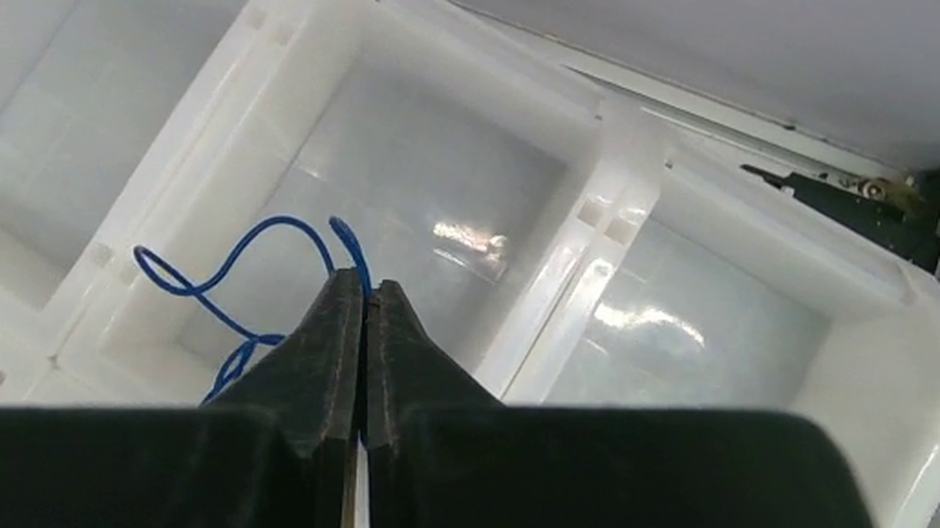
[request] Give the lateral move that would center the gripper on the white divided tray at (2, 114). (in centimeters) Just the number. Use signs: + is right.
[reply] -15.9
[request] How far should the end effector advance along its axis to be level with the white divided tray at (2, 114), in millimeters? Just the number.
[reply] 144
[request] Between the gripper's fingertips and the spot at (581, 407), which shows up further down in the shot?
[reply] the spot at (581, 407)
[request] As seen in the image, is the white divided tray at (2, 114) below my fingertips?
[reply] no
